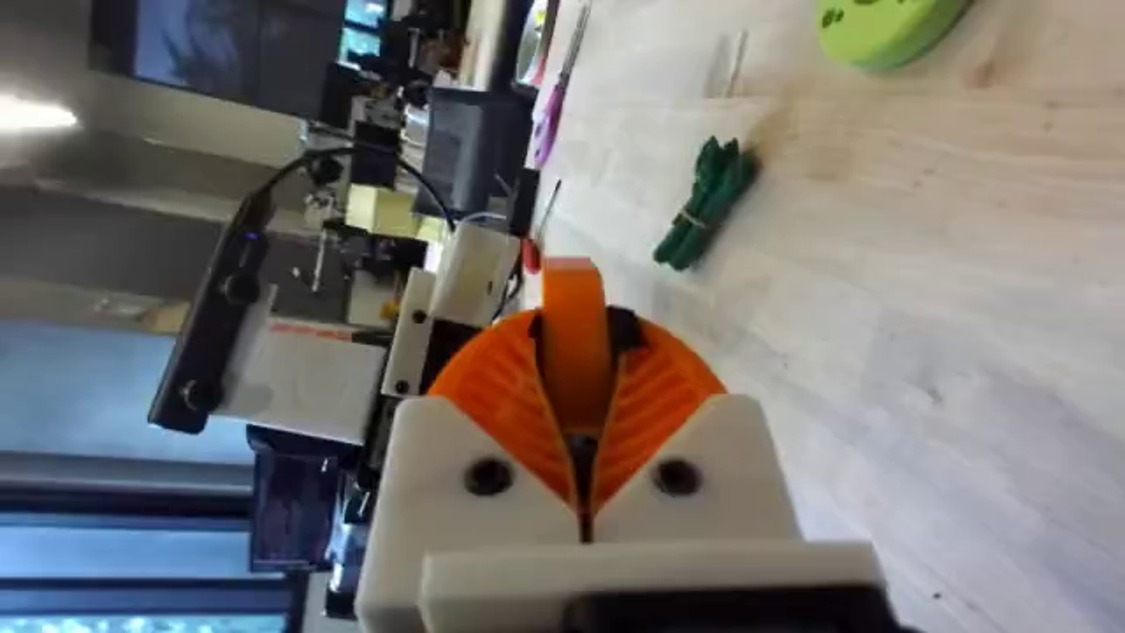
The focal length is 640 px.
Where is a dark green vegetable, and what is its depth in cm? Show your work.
Location: (705, 201)
Endpoints: (679, 270), (738, 140)
Size in pixels = sqrt((738 - 679)**2 + (270 - 140)**2) = 143 px
Actual size ~ 9.2 cm
Depth = focal length * actual size / size in pixels = 640 * 9.2 / 143 = 41.2 cm
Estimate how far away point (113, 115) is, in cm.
518.7
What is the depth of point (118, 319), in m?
3.481
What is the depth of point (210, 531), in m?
3.405
